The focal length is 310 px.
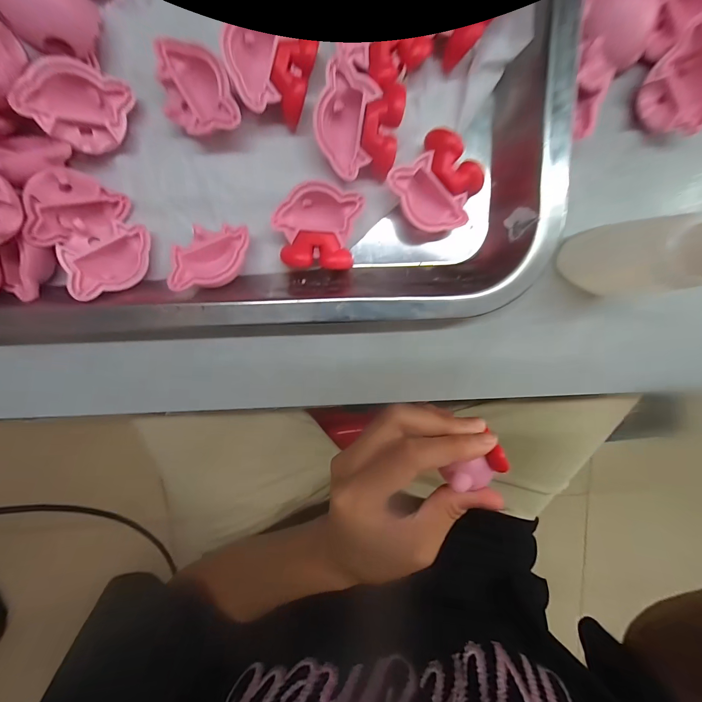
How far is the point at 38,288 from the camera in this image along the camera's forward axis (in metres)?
0.132

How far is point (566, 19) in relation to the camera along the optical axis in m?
0.116

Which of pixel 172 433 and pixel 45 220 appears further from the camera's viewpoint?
pixel 172 433

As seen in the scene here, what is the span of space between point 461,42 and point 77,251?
0.576 ft

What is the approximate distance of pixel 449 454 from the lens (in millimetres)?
153

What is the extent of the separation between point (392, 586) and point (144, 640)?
29.1 centimetres

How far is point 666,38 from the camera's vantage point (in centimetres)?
12.9

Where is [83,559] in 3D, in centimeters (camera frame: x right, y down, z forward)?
(-122.7, 95.4, 144.1)

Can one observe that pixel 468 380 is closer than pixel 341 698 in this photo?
Yes

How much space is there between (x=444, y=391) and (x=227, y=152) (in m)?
0.151

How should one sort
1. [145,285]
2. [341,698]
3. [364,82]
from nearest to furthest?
[364,82] → [145,285] → [341,698]

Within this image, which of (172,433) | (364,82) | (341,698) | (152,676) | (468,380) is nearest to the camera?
(364,82)

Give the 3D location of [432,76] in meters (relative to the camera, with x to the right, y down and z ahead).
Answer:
(0.035, -0.118, 0.135)

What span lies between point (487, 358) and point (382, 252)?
7.5cm

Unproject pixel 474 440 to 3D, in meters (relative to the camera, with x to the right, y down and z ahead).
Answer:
(0.061, 0.044, 0.155)

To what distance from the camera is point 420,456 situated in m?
0.154

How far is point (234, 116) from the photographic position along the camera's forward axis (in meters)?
0.122

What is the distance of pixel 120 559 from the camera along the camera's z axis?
1528mm

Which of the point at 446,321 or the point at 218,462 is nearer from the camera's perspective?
the point at 446,321

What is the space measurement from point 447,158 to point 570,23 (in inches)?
2.42

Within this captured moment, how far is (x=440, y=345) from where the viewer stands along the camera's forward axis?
0.161 meters

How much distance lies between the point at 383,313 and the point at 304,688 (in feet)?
0.735

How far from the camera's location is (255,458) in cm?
32.1
